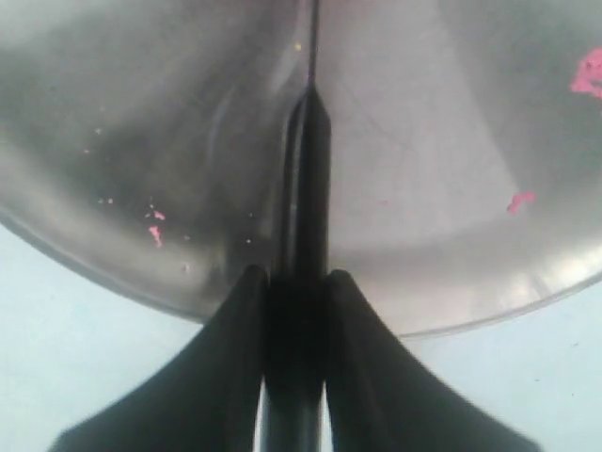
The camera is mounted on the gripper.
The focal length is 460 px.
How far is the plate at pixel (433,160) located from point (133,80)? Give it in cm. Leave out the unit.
8.4

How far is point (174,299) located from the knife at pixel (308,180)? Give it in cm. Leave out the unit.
5.5

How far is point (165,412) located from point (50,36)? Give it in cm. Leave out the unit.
9.6

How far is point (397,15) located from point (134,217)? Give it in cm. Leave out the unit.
8.9

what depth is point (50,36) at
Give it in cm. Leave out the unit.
11.4

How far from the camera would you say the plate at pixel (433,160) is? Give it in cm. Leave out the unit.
13.3

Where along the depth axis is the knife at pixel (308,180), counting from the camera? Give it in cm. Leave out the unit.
12.2

